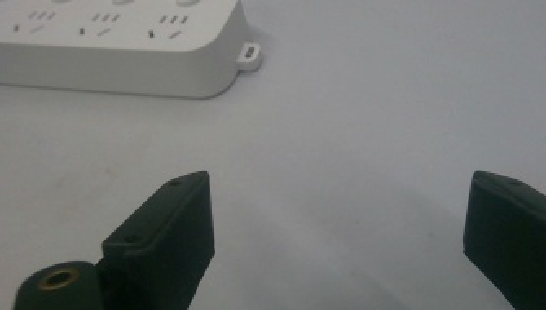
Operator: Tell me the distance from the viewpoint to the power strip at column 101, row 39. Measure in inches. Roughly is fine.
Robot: 8in.
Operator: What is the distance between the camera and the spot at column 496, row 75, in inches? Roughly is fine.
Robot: 8in.
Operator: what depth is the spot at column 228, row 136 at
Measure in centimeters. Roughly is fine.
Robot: 19cm.
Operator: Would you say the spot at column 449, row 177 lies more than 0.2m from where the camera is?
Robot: No.
